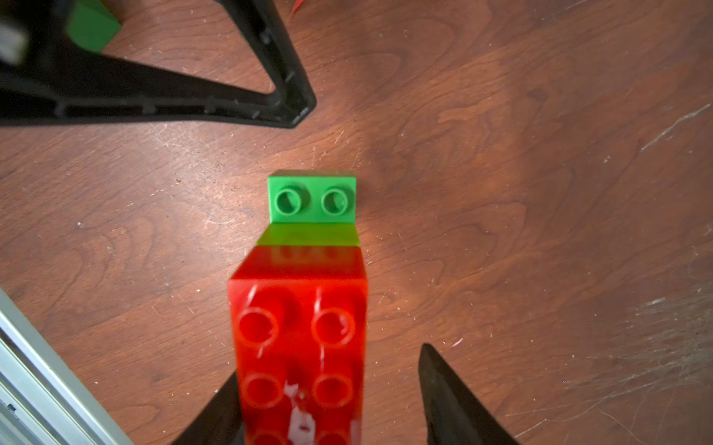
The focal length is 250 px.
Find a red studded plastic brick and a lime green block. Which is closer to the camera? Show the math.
Red studded plastic brick: at (295, 289), depth ≈ 5.5 cm
Lime green block: at (310, 197), depth ≈ 8.4 cm
Compare the depths: 5.5 < 8.4
Closer to the camera: red studded plastic brick
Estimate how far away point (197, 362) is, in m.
0.22
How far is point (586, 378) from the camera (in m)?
0.25
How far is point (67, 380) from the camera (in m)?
0.22
